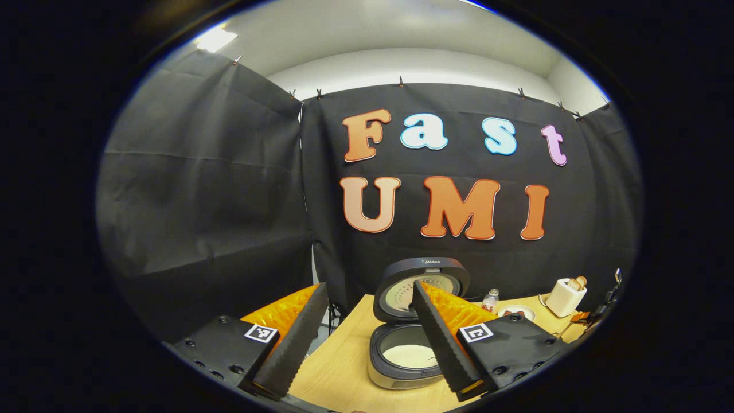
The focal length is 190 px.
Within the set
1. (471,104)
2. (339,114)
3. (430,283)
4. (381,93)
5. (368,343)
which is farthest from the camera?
(339,114)

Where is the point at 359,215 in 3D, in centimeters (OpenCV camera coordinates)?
(-3.1, 3.6, 97.5)

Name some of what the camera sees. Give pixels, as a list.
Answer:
- table (338, 367)
- cooker (408, 355)

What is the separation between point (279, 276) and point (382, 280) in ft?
2.201

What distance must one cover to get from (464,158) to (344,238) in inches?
32.75

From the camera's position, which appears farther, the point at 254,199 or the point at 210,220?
the point at 254,199

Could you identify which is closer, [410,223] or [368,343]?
[368,343]

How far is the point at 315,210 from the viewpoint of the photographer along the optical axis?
1.062 meters

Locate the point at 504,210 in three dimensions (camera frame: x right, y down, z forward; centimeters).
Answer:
(66.7, 0.1, 69.6)

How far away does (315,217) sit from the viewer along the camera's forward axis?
3.501 ft

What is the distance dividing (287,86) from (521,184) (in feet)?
5.902

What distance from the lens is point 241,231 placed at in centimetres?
63.0

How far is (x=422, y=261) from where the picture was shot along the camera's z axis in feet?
1.177

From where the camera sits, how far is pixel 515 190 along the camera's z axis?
2.195ft

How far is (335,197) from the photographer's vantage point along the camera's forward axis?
1.054 metres

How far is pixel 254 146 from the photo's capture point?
702mm

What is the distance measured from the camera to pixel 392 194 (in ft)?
2.903

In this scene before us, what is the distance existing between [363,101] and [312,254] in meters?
1.115
